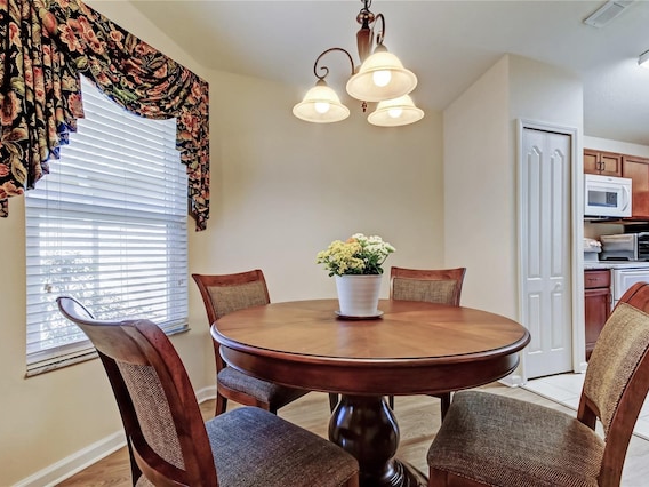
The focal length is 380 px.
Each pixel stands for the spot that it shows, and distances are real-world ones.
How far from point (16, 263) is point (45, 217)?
0.24 m

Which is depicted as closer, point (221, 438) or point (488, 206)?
point (221, 438)

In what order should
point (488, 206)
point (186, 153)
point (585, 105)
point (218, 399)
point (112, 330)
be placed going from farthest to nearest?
point (585, 105), point (488, 206), point (186, 153), point (218, 399), point (112, 330)

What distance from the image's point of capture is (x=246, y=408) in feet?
4.45

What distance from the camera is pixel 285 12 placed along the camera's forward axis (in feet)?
7.76

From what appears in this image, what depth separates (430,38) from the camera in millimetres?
2716

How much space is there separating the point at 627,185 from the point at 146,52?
459 cm

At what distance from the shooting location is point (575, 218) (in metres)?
3.16

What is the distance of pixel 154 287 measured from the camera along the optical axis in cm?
241

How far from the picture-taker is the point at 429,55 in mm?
2894

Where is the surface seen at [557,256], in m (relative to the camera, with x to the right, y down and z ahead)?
(1.88, 0.11, 3.11)

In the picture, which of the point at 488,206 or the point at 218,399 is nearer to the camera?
the point at 218,399

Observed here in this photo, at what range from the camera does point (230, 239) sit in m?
2.84

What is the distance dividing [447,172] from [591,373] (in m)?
2.66

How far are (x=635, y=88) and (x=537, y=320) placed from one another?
246cm

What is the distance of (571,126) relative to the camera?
3.18m

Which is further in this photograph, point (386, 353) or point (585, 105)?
point (585, 105)

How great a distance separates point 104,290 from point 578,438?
217 cm

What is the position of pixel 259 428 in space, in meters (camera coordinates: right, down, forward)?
(-0.21, 0.59, 1.21)

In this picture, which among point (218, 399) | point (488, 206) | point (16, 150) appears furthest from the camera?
point (488, 206)

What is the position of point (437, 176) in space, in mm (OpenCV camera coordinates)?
(1080, -642, 3674)

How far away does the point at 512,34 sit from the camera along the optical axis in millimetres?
2739

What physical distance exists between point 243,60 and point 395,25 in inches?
42.5
